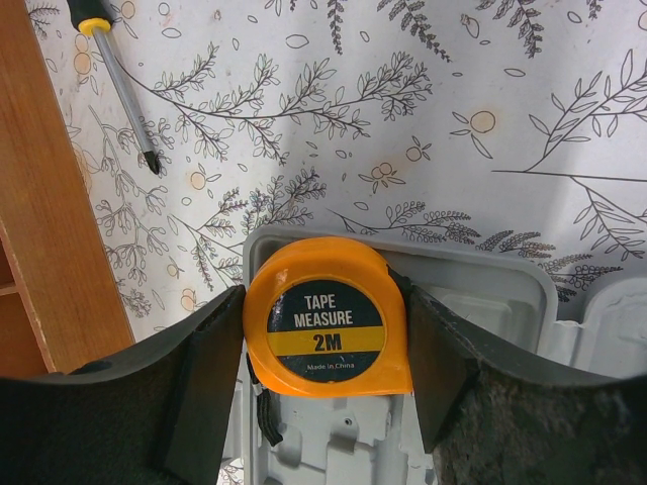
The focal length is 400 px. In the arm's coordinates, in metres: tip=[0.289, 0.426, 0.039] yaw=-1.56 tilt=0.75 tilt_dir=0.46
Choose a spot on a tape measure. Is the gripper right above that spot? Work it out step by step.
Tape measure: pixel (325, 313)
Spot straight below the gripper: (325, 296)
Error right in the image ≈ 0.005 m
Error up in the image ≈ -0.001 m
Image right, in the arm's axes = (cos(yaw), sin(yaw)) = (cos(-1.56), sin(-1.56)) = (0.011, -1.000)
Image up, in the arm's axes = (-sin(yaw), cos(yaw)) = (1.000, 0.011)
Move = error right * image right + error up * image up = 0.005 * (0.011, -1.000) + (-0.001) * (1.000, 0.011) = (-0.001, -0.005) m
New position = tip + move = (0.289, 0.426) + (-0.001, -0.005) = (0.288, 0.421) m
Distance to move = sqrt((-0.001)^2 + (-0.005)^2) = 0.005 m
Lined up (within 0.02 m)? 0.005 < 0.02, so yes
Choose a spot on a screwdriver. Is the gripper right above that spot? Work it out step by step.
Screwdriver: pixel (91, 19)
Spot straight below the gripper: (325, 296)
Error right in the image ≈ -0.127 m
Error up in the image ≈ 0.117 m
Image right, in the arm's axes = (cos(yaw), sin(yaw)) = (cos(-1.56), sin(-1.56)) = (0.011, -1.000)
Image up, in the arm's axes = (-sin(yaw), cos(yaw)) = (1.000, 0.011)
Move = error right * image right + error up * image up = -0.127 * (0.011, -1.000) + 0.117 * (1.000, 0.011) = (0.116, 0.128) m
New position = tip + move = (0.289, 0.426) + (0.116, 0.128) = (0.405, 0.554) m
Distance to move = sqrt(0.116^2 + 0.128^2) = 0.173 m
Lined up (within 0.02 m)? 0.173 >= 0.02, so no
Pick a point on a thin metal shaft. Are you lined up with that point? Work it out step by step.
Thin metal shaft: pixel (131, 106)
Spot straight below the gripper: (325, 296)
Error right in the image ≈ -0.118 m
Error up in the image ≈ 0.078 m
Image right, in the arm's axes = (cos(yaw), sin(yaw)) = (cos(-1.56), sin(-1.56)) = (0.011, -1.000)
Image up, in the arm's axes = (-sin(yaw), cos(yaw)) = (1.000, 0.011)
Move = error right * image right + error up * image up = -0.118 * (0.011, -1.000) + 0.078 * (1.000, 0.011) = (0.077, 0.119) m
New position = tip + move = (0.289, 0.426) + (0.077, 0.119) = (0.366, 0.545) m
Distance to move = sqrt(0.077^2 + 0.119^2) = 0.142 m
Lined up (within 0.02 m)? 0.142 >= 0.02, so no
